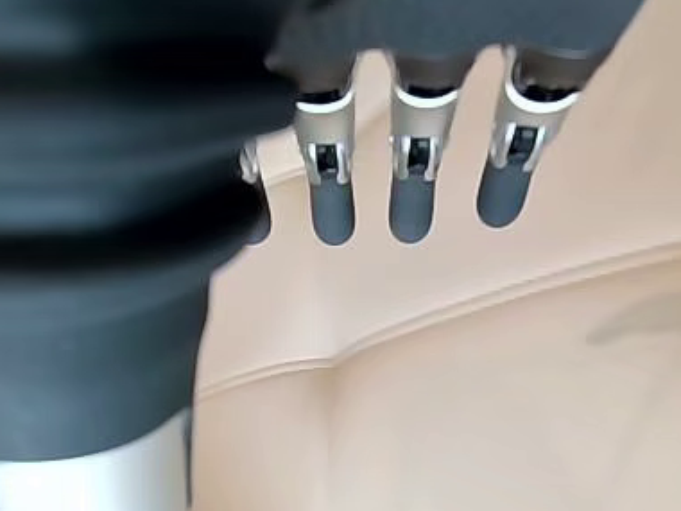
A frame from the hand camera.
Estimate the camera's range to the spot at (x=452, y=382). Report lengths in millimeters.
334 millimeters
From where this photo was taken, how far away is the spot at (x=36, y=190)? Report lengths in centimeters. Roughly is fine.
5 centimeters
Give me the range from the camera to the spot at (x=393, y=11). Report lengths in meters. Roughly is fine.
0.07 meters
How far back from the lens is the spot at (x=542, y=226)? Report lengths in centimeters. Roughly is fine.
33 centimeters
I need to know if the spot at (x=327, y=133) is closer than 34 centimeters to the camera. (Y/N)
Y
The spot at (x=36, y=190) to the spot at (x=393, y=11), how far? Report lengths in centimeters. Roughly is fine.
5 centimeters
